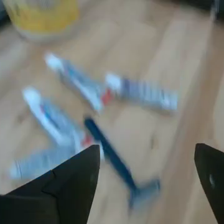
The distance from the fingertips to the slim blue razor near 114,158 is 118 millimetres.
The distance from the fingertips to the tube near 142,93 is 156 millimetres.
